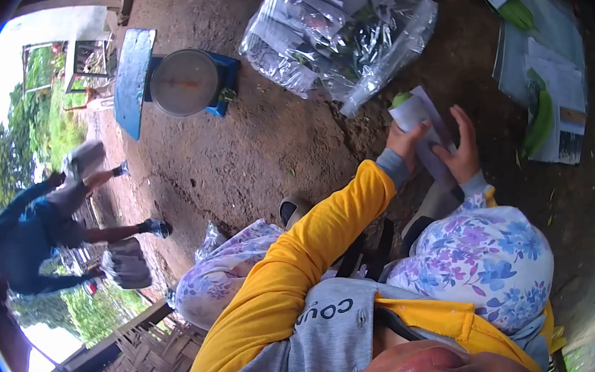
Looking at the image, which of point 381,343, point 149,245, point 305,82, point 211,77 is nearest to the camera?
point 381,343

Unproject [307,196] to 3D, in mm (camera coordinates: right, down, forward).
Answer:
(29, 32, 658)

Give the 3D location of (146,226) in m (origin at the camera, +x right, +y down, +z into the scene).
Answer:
(-0.894, 0.229, 1.093)

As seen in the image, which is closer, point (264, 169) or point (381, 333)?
point (381, 333)

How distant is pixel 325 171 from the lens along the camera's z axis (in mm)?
598

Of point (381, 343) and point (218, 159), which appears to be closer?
point (381, 343)

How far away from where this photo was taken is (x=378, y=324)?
0.19 m

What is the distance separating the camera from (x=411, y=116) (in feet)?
1.15

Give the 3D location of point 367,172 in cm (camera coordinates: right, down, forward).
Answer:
(11.7, -2.4, 36.3)

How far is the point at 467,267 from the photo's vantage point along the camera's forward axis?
15.6cm

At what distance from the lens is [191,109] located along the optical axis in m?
0.60

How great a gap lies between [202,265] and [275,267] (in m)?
0.19

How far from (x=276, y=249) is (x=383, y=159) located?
22.8 centimetres

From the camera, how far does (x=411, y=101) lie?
13.61 inches

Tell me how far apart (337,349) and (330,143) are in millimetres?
485

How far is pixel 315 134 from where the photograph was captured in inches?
22.61

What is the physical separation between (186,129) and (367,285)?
824 mm

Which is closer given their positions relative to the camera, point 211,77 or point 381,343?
point 381,343

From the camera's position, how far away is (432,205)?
1.508 ft

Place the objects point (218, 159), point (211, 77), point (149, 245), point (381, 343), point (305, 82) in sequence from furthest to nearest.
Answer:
1. point (149, 245)
2. point (218, 159)
3. point (211, 77)
4. point (305, 82)
5. point (381, 343)

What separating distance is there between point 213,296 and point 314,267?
7.39 inches

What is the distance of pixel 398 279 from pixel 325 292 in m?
0.13

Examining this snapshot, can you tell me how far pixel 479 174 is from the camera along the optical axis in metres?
0.31
